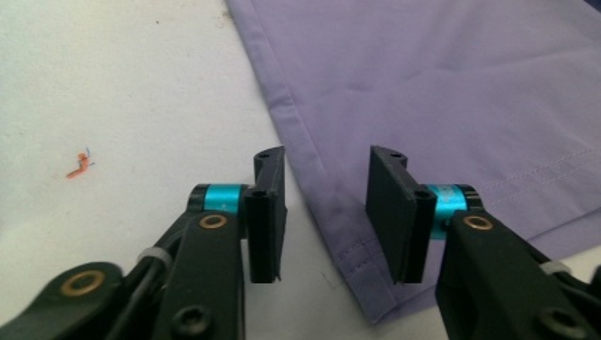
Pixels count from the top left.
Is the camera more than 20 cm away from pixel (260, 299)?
No.
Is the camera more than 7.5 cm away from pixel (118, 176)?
Yes.
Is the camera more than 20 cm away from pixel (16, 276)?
No.
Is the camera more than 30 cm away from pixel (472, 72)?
No.
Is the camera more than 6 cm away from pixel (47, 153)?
Yes.
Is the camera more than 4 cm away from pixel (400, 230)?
Yes.
